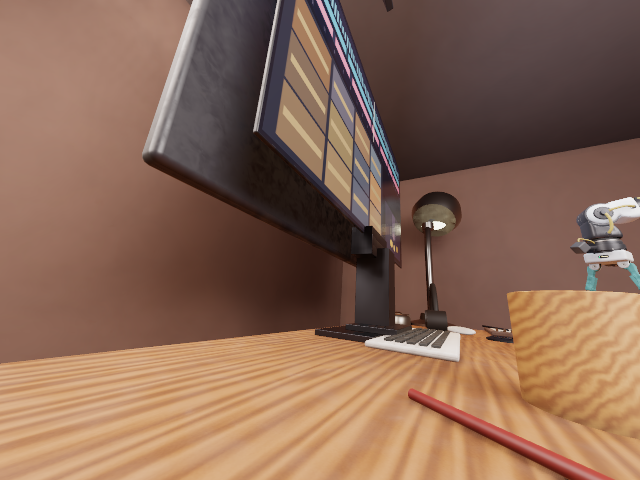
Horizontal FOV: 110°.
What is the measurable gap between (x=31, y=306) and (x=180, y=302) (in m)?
0.53

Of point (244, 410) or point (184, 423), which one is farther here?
point (244, 410)

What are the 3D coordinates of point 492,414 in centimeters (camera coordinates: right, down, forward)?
(19.1, 19.3, 25.1)

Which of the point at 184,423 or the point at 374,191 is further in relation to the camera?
the point at 374,191

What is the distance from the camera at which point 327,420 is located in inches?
8.29

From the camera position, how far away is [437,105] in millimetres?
1992

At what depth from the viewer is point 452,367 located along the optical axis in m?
0.46

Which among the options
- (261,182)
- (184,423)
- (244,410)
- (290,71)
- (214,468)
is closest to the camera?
(214,468)

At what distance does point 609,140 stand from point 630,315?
11.002ft

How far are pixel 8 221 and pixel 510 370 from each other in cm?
153.4

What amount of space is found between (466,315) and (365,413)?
9.020ft

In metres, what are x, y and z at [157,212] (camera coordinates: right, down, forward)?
(-0.851, -0.144, 1.190)

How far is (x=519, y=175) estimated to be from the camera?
100.27 inches

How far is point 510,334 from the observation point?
1269 millimetres

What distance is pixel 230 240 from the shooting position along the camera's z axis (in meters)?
1.58

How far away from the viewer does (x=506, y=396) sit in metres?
0.31

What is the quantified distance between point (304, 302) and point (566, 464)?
7.436ft

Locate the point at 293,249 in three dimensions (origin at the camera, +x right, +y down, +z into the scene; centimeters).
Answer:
(-26.1, 9.4, 223.7)

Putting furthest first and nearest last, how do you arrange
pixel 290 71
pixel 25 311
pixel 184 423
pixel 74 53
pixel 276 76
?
1. pixel 74 53
2. pixel 25 311
3. pixel 290 71
4. pixel 276 76
5. pixel 184 423

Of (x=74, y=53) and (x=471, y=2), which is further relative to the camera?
(x=471, y=2)

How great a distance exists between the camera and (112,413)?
0.637 ft

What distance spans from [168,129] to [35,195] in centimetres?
86.7

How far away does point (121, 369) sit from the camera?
0.989 ft
